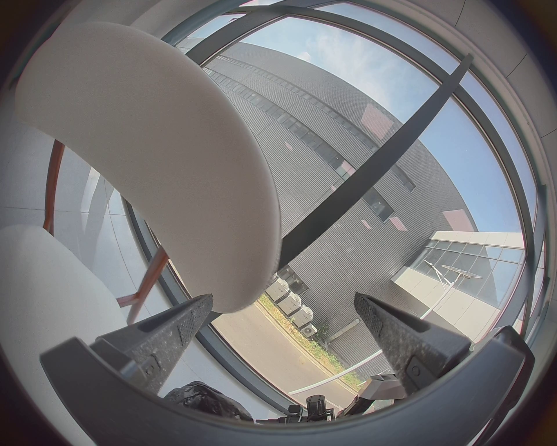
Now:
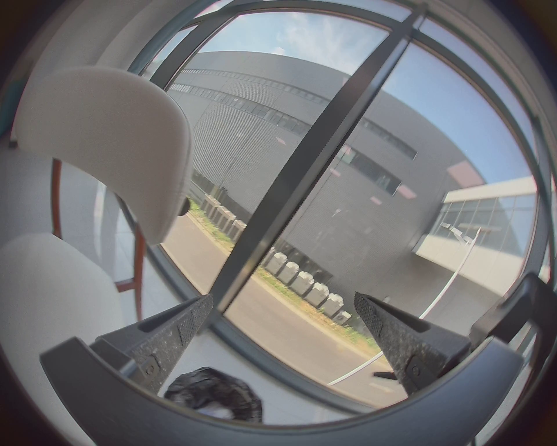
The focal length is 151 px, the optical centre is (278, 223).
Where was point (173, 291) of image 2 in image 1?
[162, 290]
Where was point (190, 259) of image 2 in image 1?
hidden
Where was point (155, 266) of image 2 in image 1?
[146, 259]
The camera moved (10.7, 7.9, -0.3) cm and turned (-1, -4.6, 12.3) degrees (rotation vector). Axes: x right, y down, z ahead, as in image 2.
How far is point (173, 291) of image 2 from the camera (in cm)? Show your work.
Match in image 1: (162, 290)
Lens distortion: too large to triangulate
Estimated depth: about 68.1 cm
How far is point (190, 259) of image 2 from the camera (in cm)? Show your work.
Match in image 1: hidden, so can't triangulate
Estimated depth: about 75.7 cm
